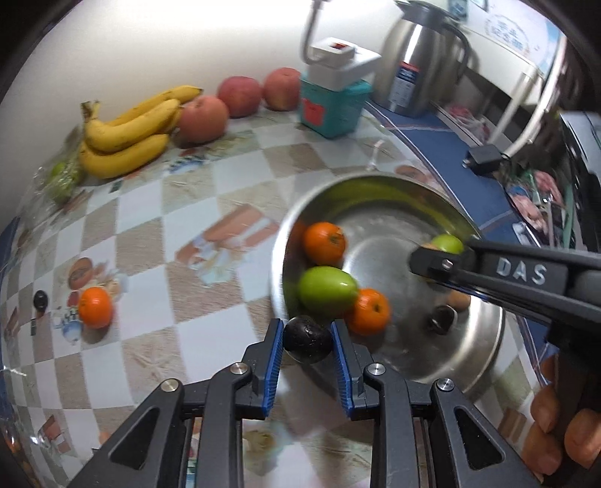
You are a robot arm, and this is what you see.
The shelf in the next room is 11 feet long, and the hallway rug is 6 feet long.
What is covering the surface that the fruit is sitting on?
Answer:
A checked, printed tablecloth
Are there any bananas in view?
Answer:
Yes, there are bananas in view.
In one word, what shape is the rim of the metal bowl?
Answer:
Round
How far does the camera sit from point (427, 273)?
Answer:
Maybe 13.1 cm.
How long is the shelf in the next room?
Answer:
The shelf in the next room is 11 feet long.
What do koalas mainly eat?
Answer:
Eucalyptus leaves
